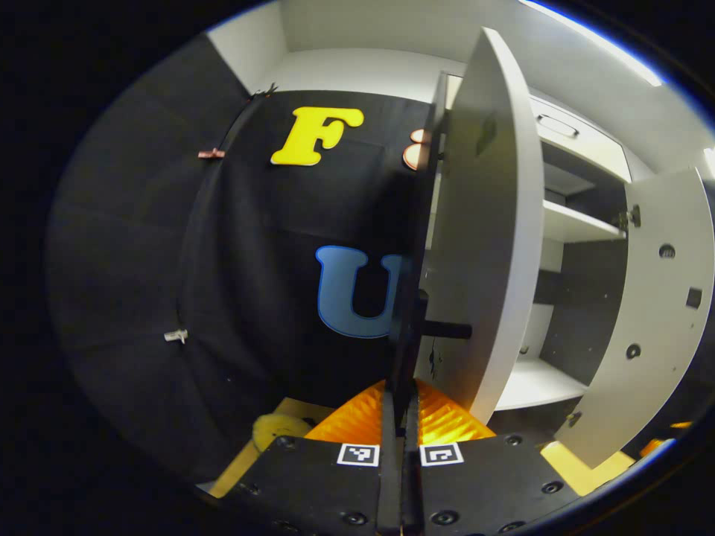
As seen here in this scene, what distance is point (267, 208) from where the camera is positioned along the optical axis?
71.5 cm

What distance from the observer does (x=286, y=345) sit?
73.0 centimetres

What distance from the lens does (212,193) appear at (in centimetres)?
66.7

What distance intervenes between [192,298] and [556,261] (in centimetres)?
119.2

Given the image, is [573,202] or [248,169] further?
[248,169]

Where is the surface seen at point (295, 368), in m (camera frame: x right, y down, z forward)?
(-0.224, 0.383, 0.732)

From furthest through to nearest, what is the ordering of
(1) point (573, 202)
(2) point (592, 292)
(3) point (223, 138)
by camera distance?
(3) point (223, 138) → (1) point (573, 202) → (2) point (592, 292)

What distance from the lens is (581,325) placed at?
16.23 inches

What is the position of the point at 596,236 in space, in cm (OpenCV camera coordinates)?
(58.2, -9.5, 36.0)

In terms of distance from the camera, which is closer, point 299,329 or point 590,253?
point 590,253

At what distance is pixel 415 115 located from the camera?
26.79 inches

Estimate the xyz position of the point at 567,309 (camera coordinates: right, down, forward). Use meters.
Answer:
(0.610, 0.141, 0.487)

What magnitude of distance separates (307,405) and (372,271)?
612 millimetres

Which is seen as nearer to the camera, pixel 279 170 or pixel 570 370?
pixel 570 370

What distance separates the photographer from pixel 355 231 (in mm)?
703

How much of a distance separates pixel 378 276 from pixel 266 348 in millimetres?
473

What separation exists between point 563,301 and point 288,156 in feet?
3.383

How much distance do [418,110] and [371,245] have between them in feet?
2.003

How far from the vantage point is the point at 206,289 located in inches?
27.49

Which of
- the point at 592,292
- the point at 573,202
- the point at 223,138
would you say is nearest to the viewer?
the point at 592,292

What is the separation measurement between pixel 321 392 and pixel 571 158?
106.5 cm

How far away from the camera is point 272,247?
2.362 feet

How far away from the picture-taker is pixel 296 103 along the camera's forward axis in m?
0.702
